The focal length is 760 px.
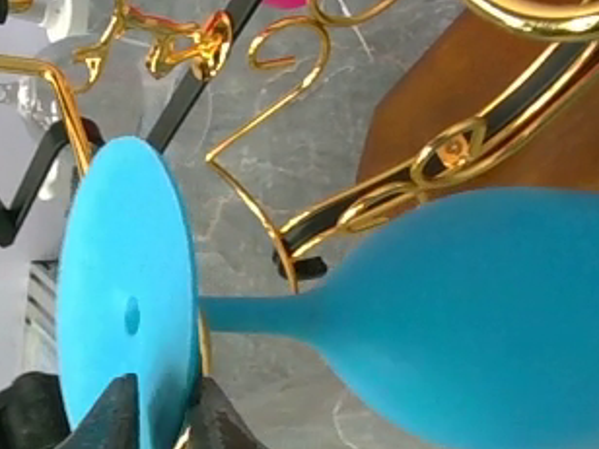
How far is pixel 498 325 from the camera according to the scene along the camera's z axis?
0.190 meters

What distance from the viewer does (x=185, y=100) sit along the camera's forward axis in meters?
0.263

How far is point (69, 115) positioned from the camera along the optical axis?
212 mm

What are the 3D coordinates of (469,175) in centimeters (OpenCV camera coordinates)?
(7.7, -2.1, 37.6)

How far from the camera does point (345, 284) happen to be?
196 millimetres

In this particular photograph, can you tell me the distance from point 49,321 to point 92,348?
713 mm

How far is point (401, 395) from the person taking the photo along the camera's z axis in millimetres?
194

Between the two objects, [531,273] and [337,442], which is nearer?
[531,273]

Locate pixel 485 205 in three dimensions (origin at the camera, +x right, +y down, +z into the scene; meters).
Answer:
(0.048, -0.004, 0.214)

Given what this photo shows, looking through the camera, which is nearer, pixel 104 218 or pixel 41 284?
pixel 104 218

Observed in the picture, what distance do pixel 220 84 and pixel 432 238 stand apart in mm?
414

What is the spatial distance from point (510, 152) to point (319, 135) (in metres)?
0.158

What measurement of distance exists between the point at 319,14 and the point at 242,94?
24.3cm

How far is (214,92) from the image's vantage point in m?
0.598

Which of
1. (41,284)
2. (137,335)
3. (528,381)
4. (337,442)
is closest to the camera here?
(137,335)

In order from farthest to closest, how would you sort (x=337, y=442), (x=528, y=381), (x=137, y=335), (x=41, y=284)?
1. (x=41, y=284)
2. (x=337, y=442)
3. (x=528, y=381)
4. (x=137, y=335)

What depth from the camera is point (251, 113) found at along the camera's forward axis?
56.2 cm

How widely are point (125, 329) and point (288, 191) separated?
376 mm

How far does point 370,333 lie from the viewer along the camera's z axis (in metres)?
0.189

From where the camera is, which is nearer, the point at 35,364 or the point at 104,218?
the point at 104,218

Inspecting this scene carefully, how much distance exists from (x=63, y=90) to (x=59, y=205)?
0.680 metres

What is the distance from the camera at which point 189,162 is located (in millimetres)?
623

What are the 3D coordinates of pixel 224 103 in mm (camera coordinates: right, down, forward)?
(-58, -91, 589)
